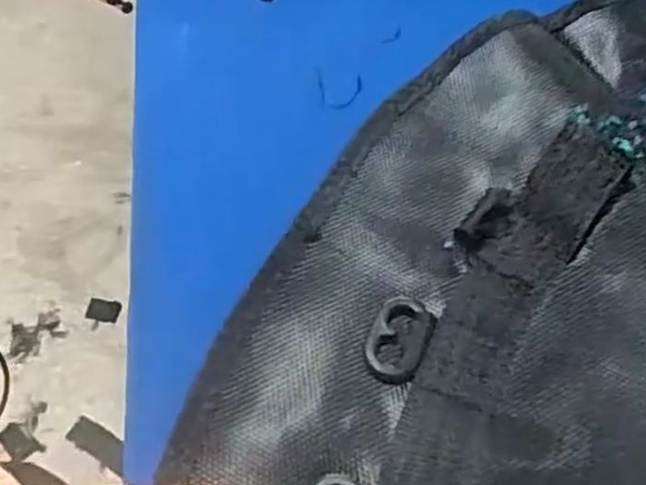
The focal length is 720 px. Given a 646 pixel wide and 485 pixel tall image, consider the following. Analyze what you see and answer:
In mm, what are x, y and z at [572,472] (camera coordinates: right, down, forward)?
(105, 96, 317)

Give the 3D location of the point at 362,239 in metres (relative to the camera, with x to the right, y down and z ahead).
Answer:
(0.020, -0.002, 0.362)

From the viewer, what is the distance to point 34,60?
4.452 ft

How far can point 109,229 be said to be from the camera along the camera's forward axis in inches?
46.23

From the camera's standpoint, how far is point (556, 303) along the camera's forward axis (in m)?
0.352

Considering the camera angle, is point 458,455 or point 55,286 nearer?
point 458,455

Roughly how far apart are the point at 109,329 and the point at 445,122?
0.847 m

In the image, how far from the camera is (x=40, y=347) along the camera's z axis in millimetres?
1085

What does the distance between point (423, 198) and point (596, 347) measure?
0.351 ft

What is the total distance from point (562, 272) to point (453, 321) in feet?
0.200

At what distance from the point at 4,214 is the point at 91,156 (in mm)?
174

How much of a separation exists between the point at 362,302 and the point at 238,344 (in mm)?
62

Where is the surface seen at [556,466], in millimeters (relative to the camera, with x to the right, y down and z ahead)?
(99, 94, 317)

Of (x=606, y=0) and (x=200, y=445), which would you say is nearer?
(x=200, y=445)

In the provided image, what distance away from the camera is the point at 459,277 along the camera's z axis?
35.8 centimetres

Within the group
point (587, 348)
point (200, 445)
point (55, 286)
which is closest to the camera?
point (200, 445)

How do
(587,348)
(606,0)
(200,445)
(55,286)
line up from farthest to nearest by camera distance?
(55,286) > (606,0) > (587,348) > (200,445)

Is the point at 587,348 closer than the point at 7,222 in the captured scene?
Yes

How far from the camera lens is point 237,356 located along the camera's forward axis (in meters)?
0.325

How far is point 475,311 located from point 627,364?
72mm

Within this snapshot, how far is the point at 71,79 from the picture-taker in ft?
4.343

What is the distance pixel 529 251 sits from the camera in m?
0.360

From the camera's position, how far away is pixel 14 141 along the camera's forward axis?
1.269 meters
